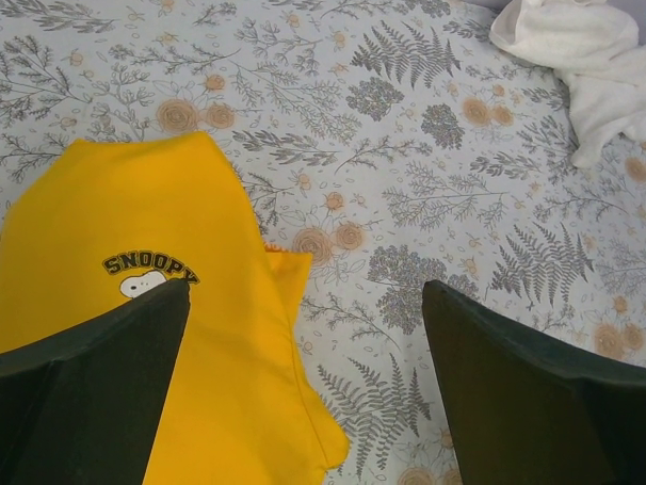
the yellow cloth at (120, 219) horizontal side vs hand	Left
